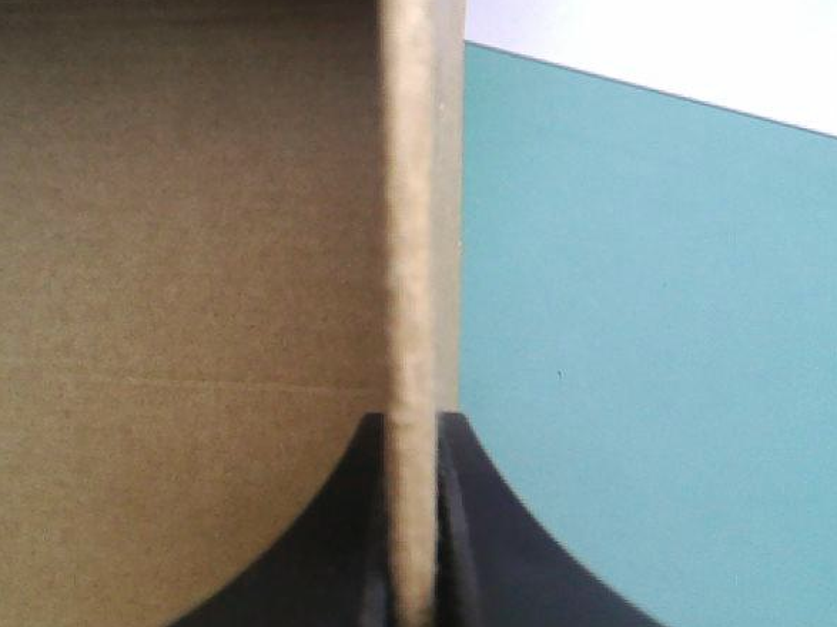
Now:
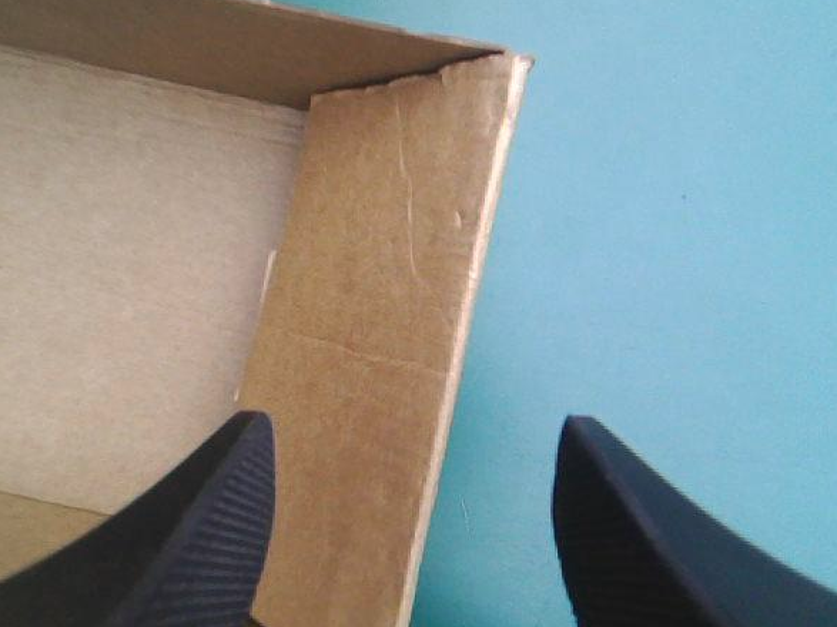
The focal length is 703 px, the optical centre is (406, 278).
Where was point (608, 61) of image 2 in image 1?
[518, 274]
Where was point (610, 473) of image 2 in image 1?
on the gripper
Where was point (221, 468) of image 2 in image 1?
on the gripper
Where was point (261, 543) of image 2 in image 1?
on the gripper
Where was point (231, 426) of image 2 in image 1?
on the gripper
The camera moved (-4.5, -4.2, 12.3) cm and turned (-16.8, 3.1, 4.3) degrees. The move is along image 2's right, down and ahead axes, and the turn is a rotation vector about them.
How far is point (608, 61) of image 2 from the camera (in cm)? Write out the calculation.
In image 1: (518, 274)
Lens distortion: small
Corrected for the turn = (518, 274) rotated by (16.8, -3.1, -4.3) degrees = (475, 55)
Parallax in x = 475 − 608 = -133 px
Pixels from centre = 475 − 406 = 69 px
Depth = (focal length × move right − pixels from centre × move ahead) ÷ parallax = (703 × (-4.5) − 69 × 12.3) ÷ (-133) = (-3163.5 − 848.7) ÷ (-133) = -4012.2 ÷ (-133) = 30.2 cm
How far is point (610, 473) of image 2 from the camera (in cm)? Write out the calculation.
In image 1: it moves with the camera, so can't triangulate
Depth ≈ 9.7 cm
